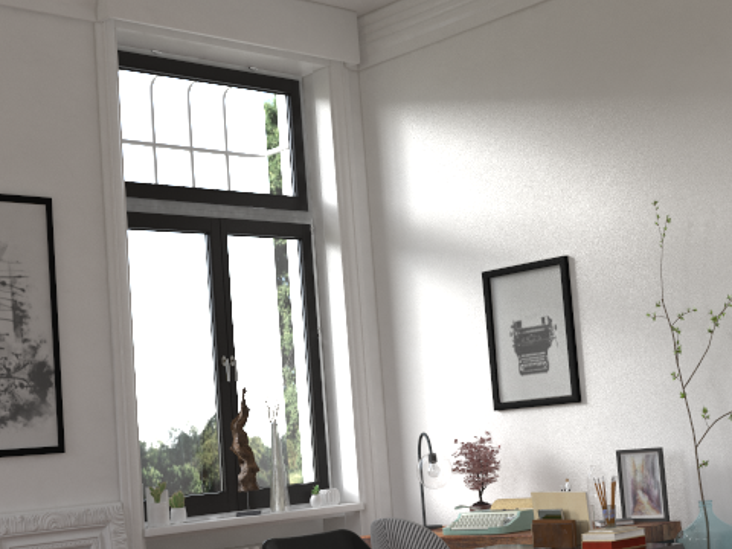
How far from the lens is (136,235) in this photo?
782 centimetres

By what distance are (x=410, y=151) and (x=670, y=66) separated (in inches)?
77.3

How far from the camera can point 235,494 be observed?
26.2ft

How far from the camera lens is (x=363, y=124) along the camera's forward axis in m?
8.74

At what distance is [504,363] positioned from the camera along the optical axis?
25.4ft

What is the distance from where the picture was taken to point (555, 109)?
24.7 feet

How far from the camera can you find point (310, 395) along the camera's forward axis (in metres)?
8.49

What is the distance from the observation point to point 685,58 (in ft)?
22.6

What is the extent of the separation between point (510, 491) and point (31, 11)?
3.71m

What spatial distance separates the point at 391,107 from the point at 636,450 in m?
2.88

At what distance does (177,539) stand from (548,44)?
3.52m

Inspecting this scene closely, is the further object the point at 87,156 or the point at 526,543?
the point at 87,156

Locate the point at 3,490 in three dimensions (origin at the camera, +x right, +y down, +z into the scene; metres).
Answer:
(-1.78, 1.06, 6.76)

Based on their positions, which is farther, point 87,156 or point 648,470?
point 87,156

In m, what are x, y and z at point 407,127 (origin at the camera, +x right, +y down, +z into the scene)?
(0.26, -0.92, 8.43)

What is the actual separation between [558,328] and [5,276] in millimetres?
2942

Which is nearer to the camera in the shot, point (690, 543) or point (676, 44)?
point (690, 543)

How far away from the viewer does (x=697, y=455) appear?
6.76 m

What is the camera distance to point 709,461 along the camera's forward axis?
6705 millimetres

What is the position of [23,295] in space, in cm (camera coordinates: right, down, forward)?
(-173, 11, 698)

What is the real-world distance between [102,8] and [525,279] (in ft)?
9.05

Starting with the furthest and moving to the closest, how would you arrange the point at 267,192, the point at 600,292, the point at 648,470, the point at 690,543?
the point at 267,192, the point at 600,292, the point at 648,470, the point at 690,543

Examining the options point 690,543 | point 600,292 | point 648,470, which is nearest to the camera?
point 690,543
